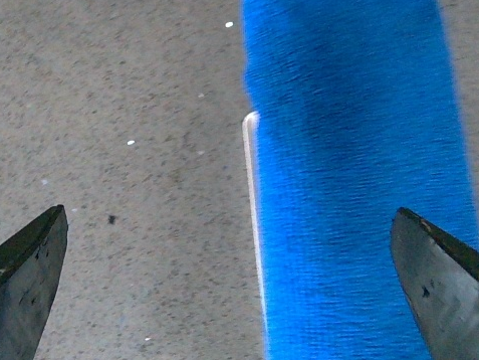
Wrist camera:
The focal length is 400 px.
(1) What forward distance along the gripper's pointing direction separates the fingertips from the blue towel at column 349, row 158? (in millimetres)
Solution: 69 mm.
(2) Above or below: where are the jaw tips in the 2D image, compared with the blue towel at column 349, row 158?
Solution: Below.
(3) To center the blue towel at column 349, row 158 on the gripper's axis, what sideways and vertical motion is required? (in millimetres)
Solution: Right: 62 mm and down: 25 mm.
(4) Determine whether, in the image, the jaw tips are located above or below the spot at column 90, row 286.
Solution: Above.
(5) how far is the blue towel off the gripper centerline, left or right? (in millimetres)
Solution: Right: 62 mm.
